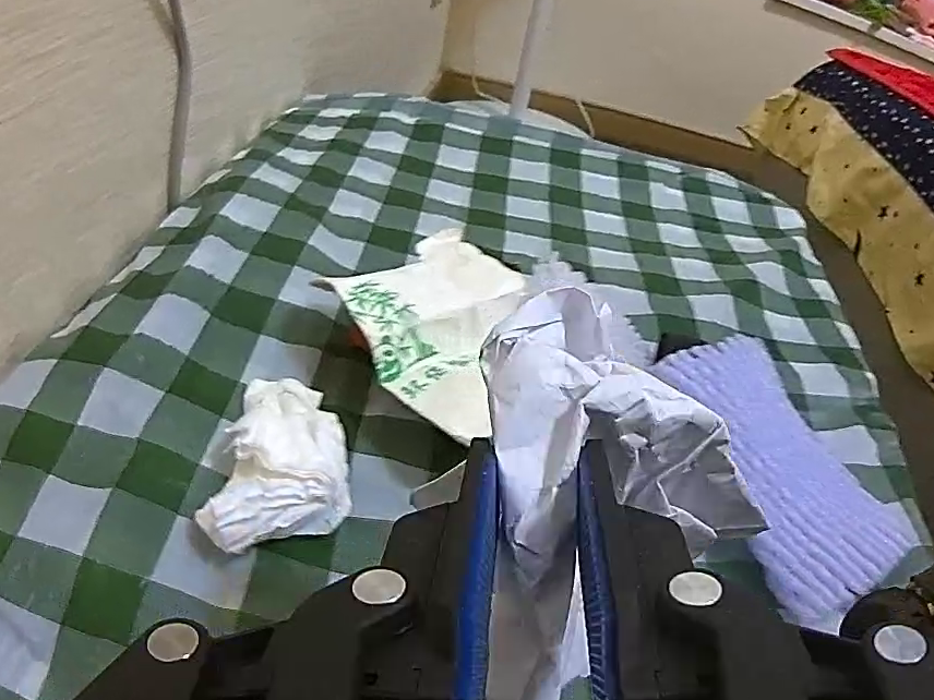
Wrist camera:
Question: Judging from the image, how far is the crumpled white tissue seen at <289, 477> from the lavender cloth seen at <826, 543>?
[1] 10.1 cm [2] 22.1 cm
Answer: [2]

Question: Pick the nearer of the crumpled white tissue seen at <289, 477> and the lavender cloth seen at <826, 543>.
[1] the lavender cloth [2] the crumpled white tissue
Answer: [2]

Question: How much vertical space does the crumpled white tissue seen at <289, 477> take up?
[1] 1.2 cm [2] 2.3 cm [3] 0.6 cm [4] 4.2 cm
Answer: [2]

